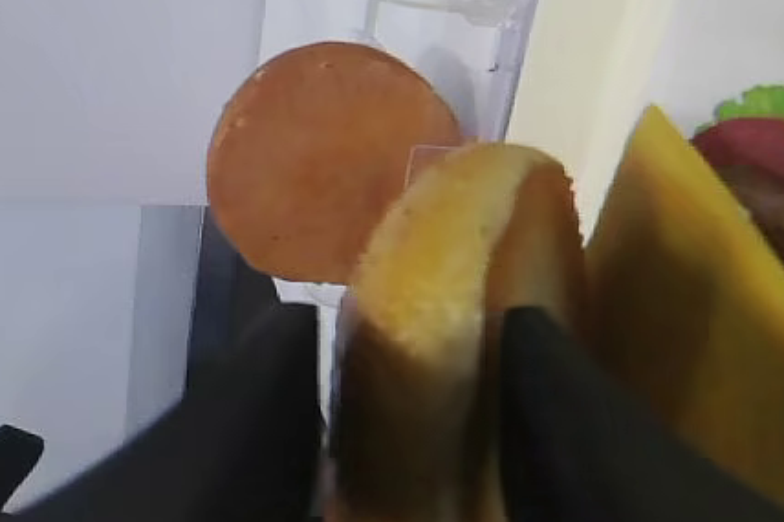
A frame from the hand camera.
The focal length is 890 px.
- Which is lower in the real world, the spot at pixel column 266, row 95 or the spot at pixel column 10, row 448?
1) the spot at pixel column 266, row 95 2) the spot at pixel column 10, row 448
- 1
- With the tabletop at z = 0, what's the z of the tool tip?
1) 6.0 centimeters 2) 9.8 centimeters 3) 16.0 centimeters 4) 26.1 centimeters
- 2
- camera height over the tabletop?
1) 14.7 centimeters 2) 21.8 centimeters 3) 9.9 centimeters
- 1
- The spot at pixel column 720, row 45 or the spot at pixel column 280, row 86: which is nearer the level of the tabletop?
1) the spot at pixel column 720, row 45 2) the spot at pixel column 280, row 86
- 1
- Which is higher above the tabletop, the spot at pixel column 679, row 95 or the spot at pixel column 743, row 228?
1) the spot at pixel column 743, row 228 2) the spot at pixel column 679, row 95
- 1
